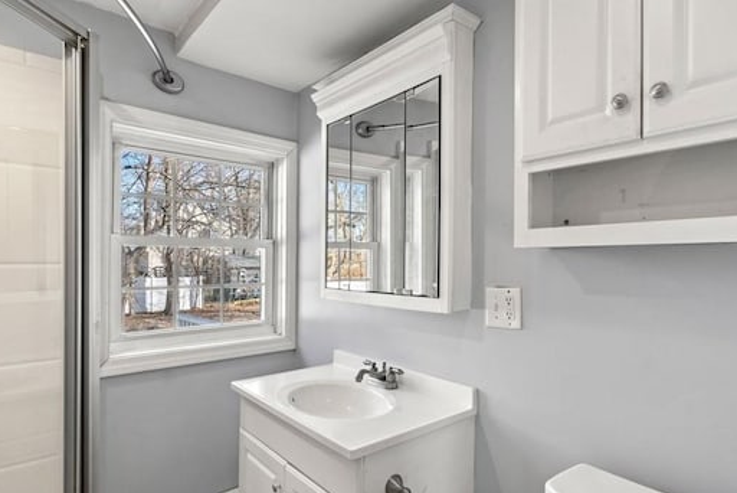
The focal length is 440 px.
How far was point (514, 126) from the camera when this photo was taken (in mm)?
1272

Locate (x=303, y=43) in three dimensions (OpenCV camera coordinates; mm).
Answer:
(-271, -843, 1875)

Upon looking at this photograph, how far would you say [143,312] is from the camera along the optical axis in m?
2.10

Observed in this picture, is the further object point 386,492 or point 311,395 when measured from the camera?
point 311,395

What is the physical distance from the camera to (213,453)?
83.8 inches

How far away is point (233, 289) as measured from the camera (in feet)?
7.70

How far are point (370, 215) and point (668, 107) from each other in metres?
1.08

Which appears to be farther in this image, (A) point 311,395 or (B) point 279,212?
(B) point 279,212

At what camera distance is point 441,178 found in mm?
1476

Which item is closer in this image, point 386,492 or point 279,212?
point 386,492

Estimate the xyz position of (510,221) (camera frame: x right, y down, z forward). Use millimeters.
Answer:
(454, -79, 1383)

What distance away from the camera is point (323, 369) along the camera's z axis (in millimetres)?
2002

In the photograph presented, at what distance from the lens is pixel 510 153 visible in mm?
1386

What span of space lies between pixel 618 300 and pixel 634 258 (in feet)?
0.38

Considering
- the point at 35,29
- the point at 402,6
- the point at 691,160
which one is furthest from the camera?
the point at 402,6

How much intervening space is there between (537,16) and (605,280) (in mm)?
711

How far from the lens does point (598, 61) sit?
39.6 inches

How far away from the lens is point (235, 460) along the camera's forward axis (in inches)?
86.6

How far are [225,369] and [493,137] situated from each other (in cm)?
165

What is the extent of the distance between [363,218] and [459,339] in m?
0.62

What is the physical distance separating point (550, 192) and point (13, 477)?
1778 millimetres

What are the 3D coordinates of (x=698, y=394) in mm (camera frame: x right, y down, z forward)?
(774, 346, 985)

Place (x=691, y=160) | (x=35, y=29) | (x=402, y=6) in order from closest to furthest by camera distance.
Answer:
(x=691, y=160)
(x=35, y=29)
(x=402, y=6)
